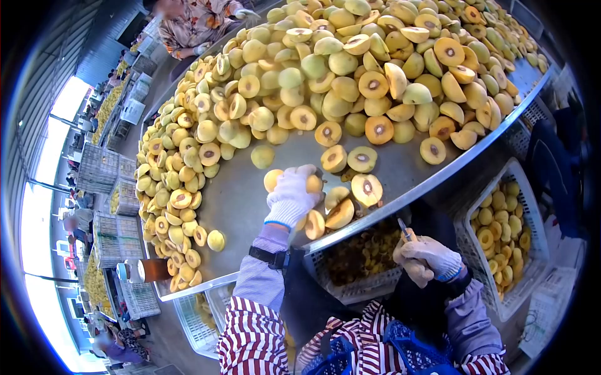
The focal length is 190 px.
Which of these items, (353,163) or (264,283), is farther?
(353,163)

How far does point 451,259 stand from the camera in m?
0.239

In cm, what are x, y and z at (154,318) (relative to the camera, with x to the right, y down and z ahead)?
(-151.4, 139.6, 119.7)

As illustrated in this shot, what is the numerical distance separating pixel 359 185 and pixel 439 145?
209mm

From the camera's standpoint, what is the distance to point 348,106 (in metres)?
0.410

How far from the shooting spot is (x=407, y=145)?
39.8cm

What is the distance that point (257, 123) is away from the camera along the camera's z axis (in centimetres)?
46.8

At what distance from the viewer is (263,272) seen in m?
0.301

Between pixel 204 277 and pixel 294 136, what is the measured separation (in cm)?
55.8

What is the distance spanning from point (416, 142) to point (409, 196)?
0.149 m

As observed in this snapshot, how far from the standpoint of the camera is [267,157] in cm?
51.2

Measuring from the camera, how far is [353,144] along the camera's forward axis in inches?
17.76

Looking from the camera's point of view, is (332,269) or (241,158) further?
(332,269)

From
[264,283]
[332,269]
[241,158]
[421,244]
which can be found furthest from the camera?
[332,269]

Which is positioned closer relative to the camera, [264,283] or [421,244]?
[421,244]

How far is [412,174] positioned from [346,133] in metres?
0.194

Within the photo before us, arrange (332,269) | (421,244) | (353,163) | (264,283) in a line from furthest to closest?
(332,269), (353,163), (264,283), (421,244)

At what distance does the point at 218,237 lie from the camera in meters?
0.522

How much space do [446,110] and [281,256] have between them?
44.6 cm

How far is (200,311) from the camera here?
0.850 metres

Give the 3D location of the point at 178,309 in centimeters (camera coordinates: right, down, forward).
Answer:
(-68.0, 70.1, 75.2)

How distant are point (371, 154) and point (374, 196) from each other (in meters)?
0.094

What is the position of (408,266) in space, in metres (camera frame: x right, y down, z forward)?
(0.185, 0.139, 0.269)
